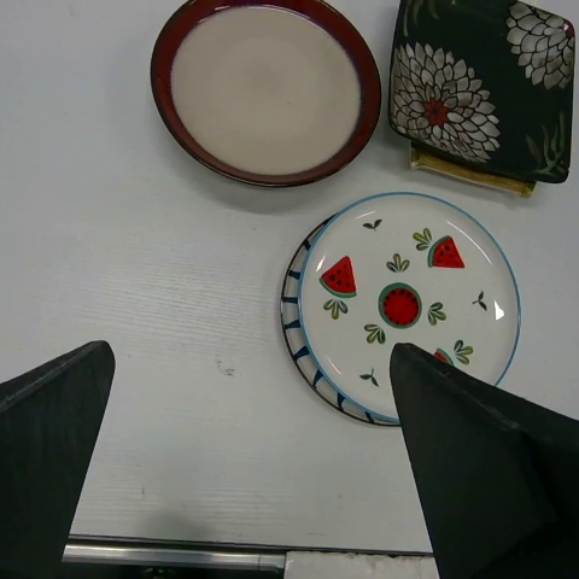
If the black floral square plate located at x=481, y=83 were shoved to the left across the picture, would it head toward the middle or the edge?
the middle
If this photo were rotated 360 degrees, which side would the black floral square plate located at x=481, y=83 be on, right or left?
right
